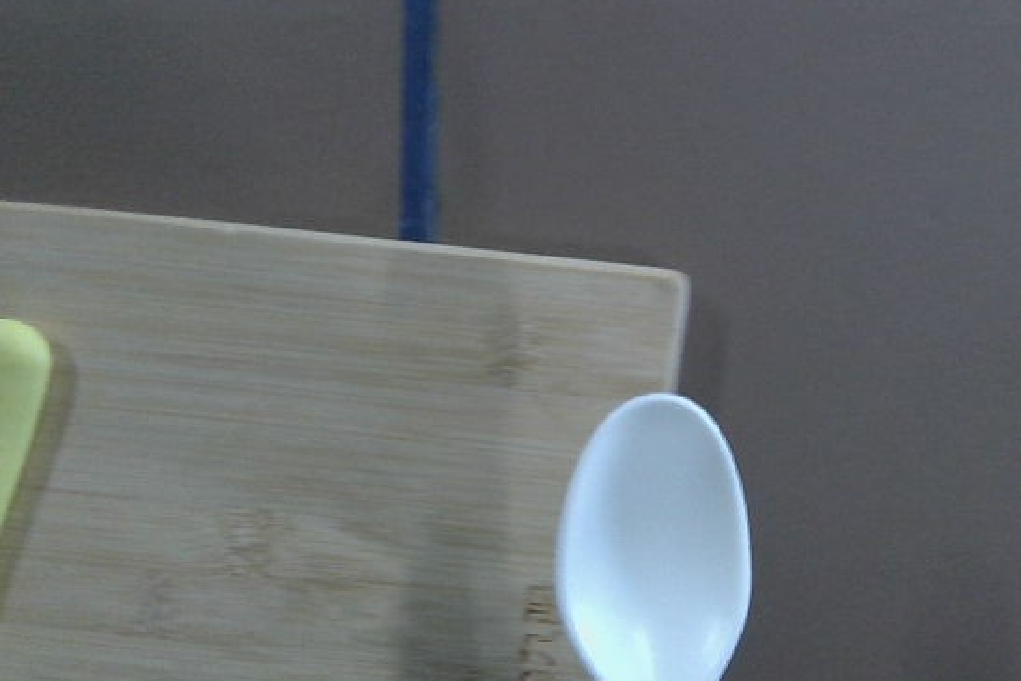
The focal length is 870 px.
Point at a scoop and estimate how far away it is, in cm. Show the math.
Position in the image: (654, 551)
Edges: (557, 588), (749, 588)
Span in pixels = 749 - 557 = 192 px
Physical span: about 3.5 cm
Distance from the camera = focal length * physical span / span in pixels = 870 * 3.5 / 192 = 15.9 cm
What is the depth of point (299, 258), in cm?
24.0
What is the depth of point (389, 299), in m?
0.24
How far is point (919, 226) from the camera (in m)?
0.26
